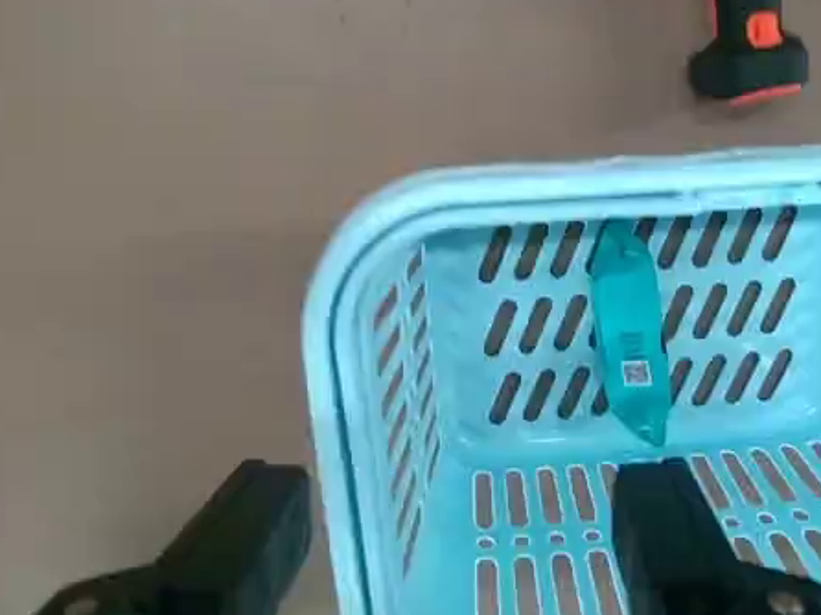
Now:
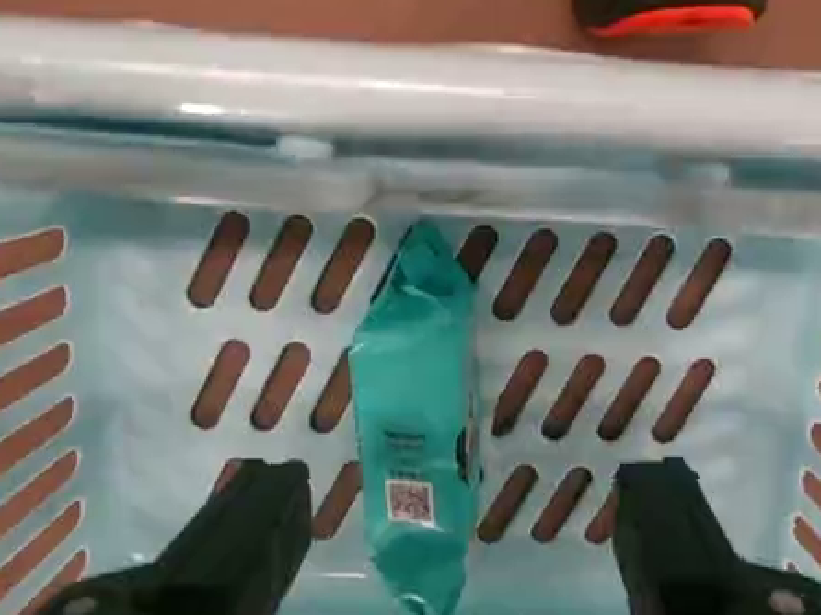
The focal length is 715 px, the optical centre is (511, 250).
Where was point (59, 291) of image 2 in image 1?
[423, 286]
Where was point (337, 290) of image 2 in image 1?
[565, 262]
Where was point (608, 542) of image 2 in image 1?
[738, 402]
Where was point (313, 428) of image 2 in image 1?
[556, 347]
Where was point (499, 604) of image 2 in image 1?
[683, 442]
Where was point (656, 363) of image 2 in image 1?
[758, 284]
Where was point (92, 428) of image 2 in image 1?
[437, 363]
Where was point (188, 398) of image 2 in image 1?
[482, 339]
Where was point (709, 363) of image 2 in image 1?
[791, 280]
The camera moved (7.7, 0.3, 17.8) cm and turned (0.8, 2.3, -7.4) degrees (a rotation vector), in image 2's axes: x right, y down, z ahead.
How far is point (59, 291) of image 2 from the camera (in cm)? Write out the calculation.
Match in image 1: (423, 286)
Lens distortion: small
Without the rotation = (423, 286) rotated by (-0.8, -2.3, 7.4) degrees = (389, 283)
Shift in x = 389 - 59 = 330 px
Pixels from centre = 389 - 511 = -122 px
Depth = (focal length * move right - pixels from centre * move ahead) / shift = (715 * 7.7 - (-122) * 17.8) / 330 = (5505.5 - (-2171.6)) / 330 = 7677.1 / 330 = 23.3 cm
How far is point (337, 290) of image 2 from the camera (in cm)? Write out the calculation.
Match in image 1: (565, 262)
Lens distortion: small
Without the rotation = (565, 262) rotated by (-0.8, -2.3, 7.4) degrees = (534, 277)
Shift in x = 534 - 337 = 197 px
Pixels from centre = 534 - 511 = 23 px
Depth = (focal length * move right - pixels from centre * move ahead) / shift = (715 * 7.7 - 23 * 17.8) / 197 = (5505.5 - 409.4) / 197 = 5096.1 / 197 = 25.9 cm
